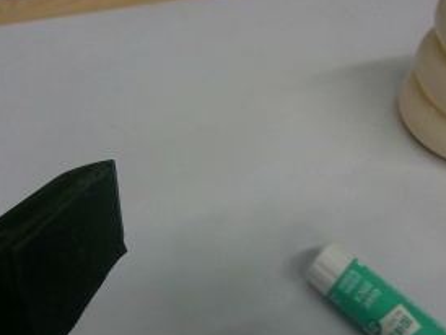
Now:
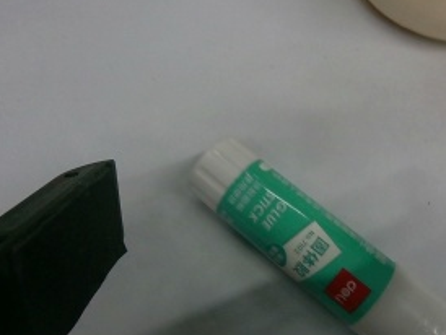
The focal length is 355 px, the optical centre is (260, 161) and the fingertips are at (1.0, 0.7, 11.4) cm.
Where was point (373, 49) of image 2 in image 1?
[423, 174]
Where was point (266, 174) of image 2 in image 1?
[362, 269]
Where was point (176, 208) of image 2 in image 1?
[293, 291]
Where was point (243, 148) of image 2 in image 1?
[344, 250]
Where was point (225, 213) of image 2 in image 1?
[335, 296]
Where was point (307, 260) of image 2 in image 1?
[397, 332]
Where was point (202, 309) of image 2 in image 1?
out of view
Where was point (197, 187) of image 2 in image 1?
[314, 277]
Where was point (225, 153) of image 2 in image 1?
[334, 254]
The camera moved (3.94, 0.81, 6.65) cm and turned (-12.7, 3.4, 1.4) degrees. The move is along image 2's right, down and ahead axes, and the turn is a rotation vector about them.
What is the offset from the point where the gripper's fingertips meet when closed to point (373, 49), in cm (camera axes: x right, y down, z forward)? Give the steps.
Match in image 1: (423, 174)
Lens distortion: small
Without the rotation = (423, 174) rotated by (12.7, -3.4, -1.4) degrees = (400, 91)
Parallax in y = 91 - 49 = 42 px
Pixels from centre = 91 - 161 = -70 px
Depth = (focal length * move down - pixels from centre * move ahead) / parallax = (355 * 0.81 - (-70) * 6.65) / 42 = (287.55 - (-465.5)) / 42 = 753.05 / 42 = 17.9 cm
Right of the camera = (x - centre x) * depth / focal length = (373 - 260) * 17.9 / 355 = 5.7 cm
Down from the camera = (y - centre y) * depth / focal length = (49 - 161) * 17.9 / 355 = -5.6 cm
From the fingertips = (right, down, depth) - fingertips = (5.7, -5.6, 17.9) - (1.0, 0.7, 11.4) = (4.7, -6.3, 6.5) cm
Would the fingertips close on that exact spot? no
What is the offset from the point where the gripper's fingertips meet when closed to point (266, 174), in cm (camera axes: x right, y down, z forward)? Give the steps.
Match in image 1: (362, 269)
Lens distortion: small
Without the rotation = (362, 269) rotated by (12.7, -3.4, -1.4) degrees = (337, 184)
Parallax in x = 337 - 266 = 71 px
Pixels from centre = 337 - 260 = 77 px
Depth = (focal length * move right - pixels from centre * move ahead) / parallax = (355 * 3.94 - 77 * 6.65) / 71 = (1398.7 - 512.05) / 71 = 886.65 / 71 = 12.5 cm
Right of the camera = (x - centre x) * depth / focal length = (266 - 260) * 12.5 / 355 = 0.2 cm
Down from the camera = (y - centre y) * depth / focal length = (174 - 161) * 12.5 / 355 = 0.5 cm
From the fingertips = (right, down, depth) - fingertips = (0.2, 0.5, 12.5) - (1.0, 0.7, 11.4) = (-0.8, -0.2, 1.1) cm
Would the fingertips close on that exact spot? maybe
